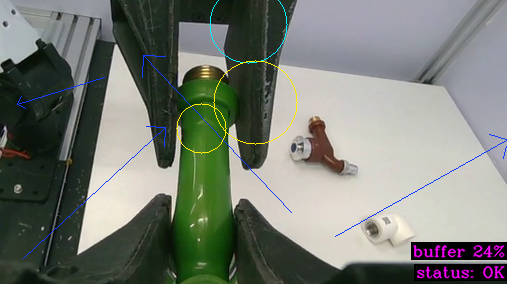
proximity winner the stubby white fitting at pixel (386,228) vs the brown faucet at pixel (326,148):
The stubby white fitting
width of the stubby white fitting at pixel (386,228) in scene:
0.04 m
